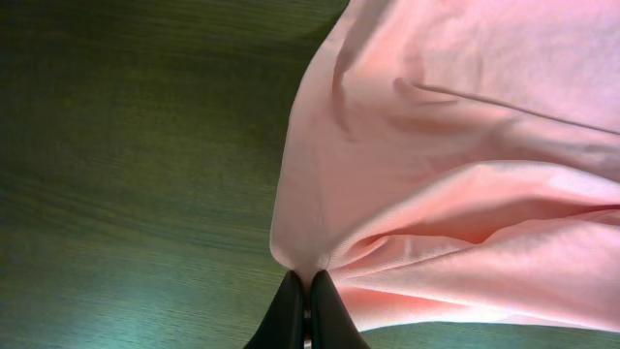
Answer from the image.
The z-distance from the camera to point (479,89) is 264 millimeters.
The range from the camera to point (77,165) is 279 millimeters.
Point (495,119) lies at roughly 261 millimeters from the camera.
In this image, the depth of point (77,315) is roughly 276 millimeters.
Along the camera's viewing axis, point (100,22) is 282 millimeters out.
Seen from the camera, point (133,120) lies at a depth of 279 millimeters.
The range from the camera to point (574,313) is 256 millimeters.
